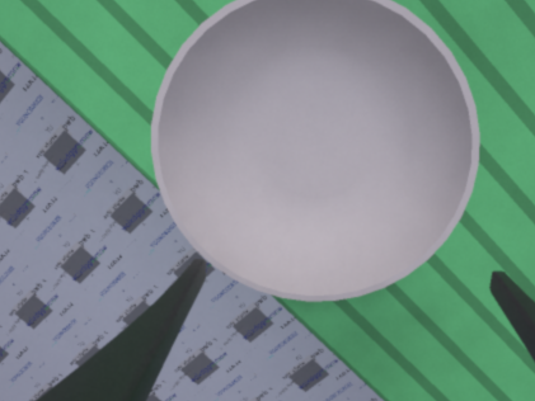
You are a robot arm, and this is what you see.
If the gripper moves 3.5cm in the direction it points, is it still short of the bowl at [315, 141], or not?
Yes

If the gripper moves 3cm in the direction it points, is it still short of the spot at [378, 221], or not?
Yes

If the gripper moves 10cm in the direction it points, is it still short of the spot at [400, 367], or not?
No

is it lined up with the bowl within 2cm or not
No

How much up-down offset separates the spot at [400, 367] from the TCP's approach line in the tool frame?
Down: 10.2cm

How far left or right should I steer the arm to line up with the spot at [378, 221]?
Right: 1.8cm

